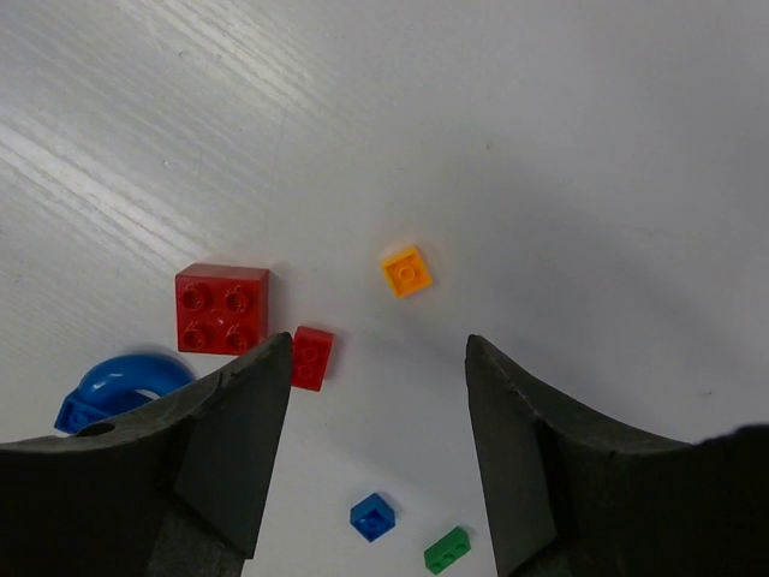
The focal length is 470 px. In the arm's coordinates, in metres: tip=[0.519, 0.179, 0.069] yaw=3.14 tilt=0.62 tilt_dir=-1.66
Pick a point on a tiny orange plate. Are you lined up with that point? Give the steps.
Tiny orange plate: at (406, 269)
Where the gripper would land, going straight down: (375, 296)
Error right in the image ~ 0.012 m
Error up in the image ~ 0.013 m
Image right, in the arm's axes = (cos(yaw), sin(yaw)) = (cos(3.14), sin(3.14)) = (-1.000, 0.002)
Image up, in the arm's axes = (-sin(yaw), cos(yaw)) = (-0.002, -1.000)
Move = error right * image right + error up * image up = 0.012 * (-1.000, 0.002) + 0.013 * (-0.002, -1.000) = (-0.012, -0.013) m
Target = tip + move = (0.519, 0.179) + (-0.012, -0.013) = (0.507, 0.166) m
Distance to move = sqrt((-0.012)**2 + (-0.013)**2) = 0.018 m
Lined up (within 0.02 m)? 0.018 < 0.02, so yes
